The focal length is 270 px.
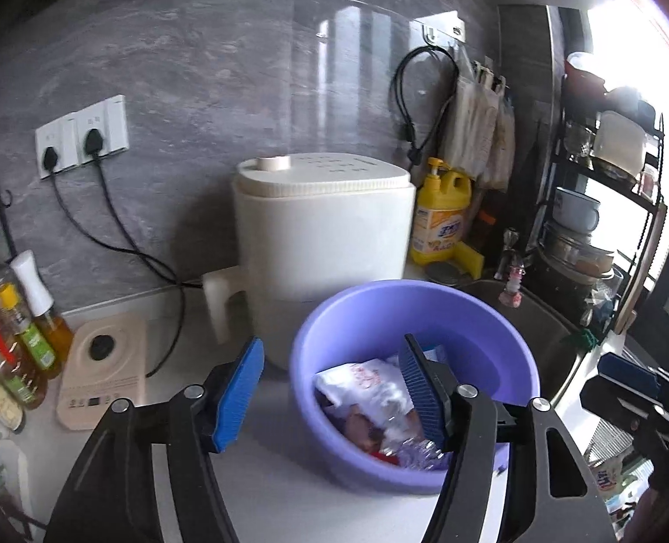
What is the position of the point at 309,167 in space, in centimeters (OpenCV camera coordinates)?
(-2.7, -11.4, 27.8)

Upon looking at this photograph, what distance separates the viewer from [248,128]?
13.95 inches

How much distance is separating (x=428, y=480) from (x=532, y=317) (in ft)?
1.885

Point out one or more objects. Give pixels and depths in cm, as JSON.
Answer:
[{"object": "white counter", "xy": [286, 494], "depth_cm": 20.4}, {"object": "trash", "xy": [369, 385], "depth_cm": 22.9}, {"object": "purple bucket", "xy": [496, 341], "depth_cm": 21.0}]

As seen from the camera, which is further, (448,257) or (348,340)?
(448,257)

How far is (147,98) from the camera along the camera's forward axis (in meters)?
0.252

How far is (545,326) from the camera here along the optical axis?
46.4 cm

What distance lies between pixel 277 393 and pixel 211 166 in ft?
1.122

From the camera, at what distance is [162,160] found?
0.314 metres

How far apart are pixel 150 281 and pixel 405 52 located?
2.107ft

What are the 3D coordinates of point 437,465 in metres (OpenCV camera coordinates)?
(0.079, 0.145, 0.152)

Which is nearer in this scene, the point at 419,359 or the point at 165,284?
the point at 419,359

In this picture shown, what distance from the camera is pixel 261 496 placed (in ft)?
0.654

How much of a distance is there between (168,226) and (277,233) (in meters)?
0.257

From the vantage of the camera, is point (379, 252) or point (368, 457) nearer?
point (368, 457)

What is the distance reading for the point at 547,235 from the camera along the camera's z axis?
487 millimetres

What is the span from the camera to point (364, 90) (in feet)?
1.306

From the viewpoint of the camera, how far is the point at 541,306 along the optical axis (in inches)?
18.80
